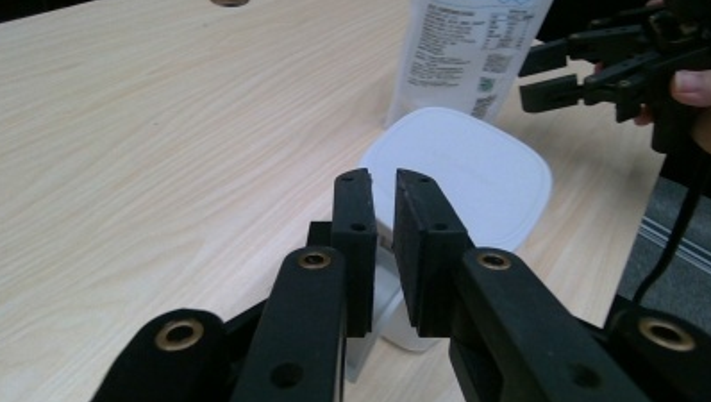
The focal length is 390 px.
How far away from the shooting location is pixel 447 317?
88 mm

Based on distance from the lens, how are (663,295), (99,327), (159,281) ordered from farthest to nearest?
(663,295)
(159,281)
(99,327)

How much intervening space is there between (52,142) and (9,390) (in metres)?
0.189

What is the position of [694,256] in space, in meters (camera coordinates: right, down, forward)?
(1.090, 0.178, 1.237)

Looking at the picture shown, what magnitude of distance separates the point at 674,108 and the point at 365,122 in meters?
0.240

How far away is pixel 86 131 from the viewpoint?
312 millimetres

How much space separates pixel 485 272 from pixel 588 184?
33.2cm

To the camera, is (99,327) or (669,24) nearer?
(99,327)

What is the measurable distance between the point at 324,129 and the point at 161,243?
0.543 ft

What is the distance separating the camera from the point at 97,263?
24.1cm

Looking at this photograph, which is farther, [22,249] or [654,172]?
[654,172]

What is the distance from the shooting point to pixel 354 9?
514 millimetres

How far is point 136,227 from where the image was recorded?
10.28 inches

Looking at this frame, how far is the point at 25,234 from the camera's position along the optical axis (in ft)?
0.813

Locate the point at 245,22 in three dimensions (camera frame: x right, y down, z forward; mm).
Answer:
(-130, -211, 457)

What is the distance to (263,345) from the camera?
0.056 meters

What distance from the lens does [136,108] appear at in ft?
1.108
